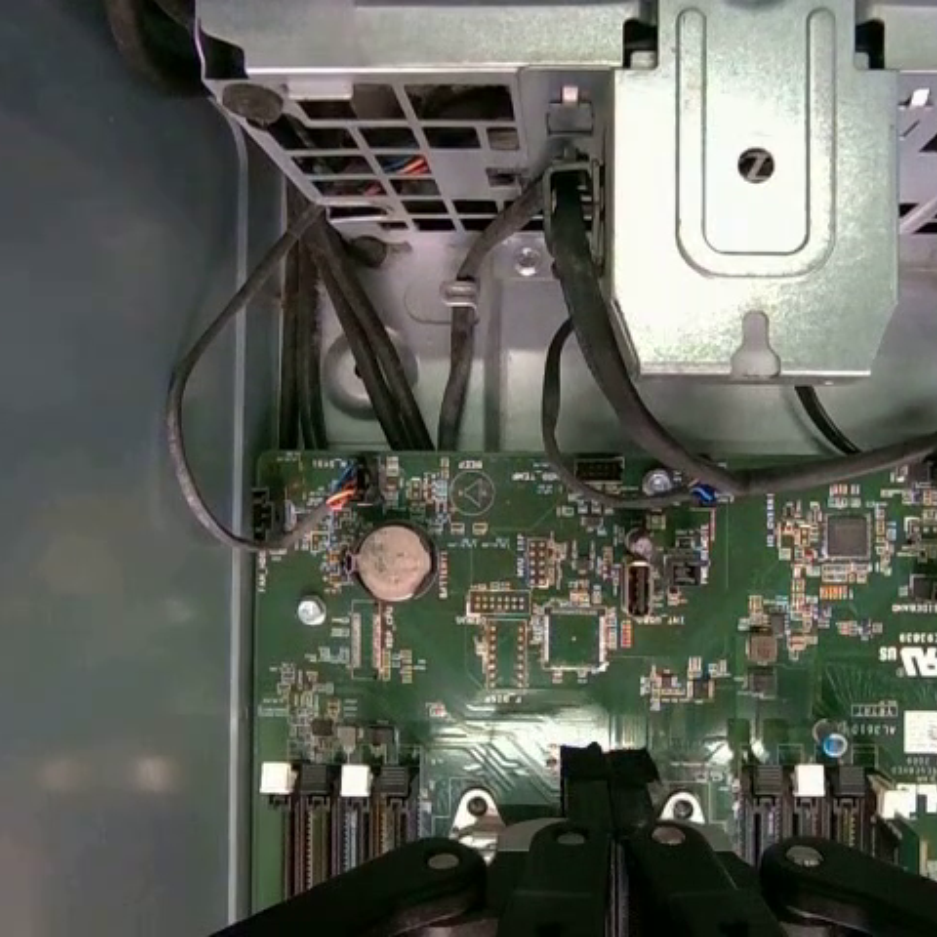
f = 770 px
breadth of the coin battery ... 22 mm.
the coin battery camera range ... 206 mm.
est. distance the metal bracket at [754, 196] to the coin battery at [397, 561] ... 128 mm.
